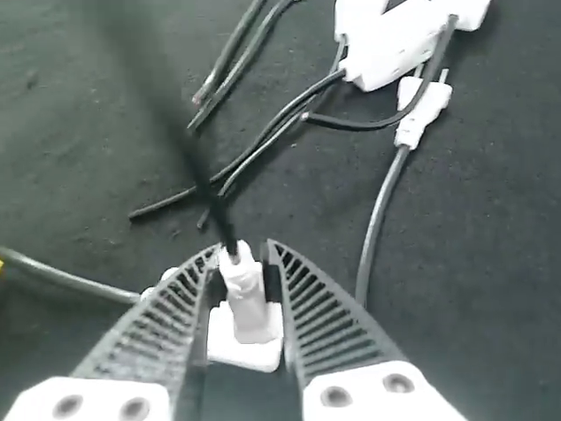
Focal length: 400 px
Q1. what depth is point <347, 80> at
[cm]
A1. 20.8

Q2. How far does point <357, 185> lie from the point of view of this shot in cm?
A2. 18.6

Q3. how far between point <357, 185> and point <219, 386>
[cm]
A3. 10.3

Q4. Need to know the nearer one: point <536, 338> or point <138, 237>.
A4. point <536, 338>

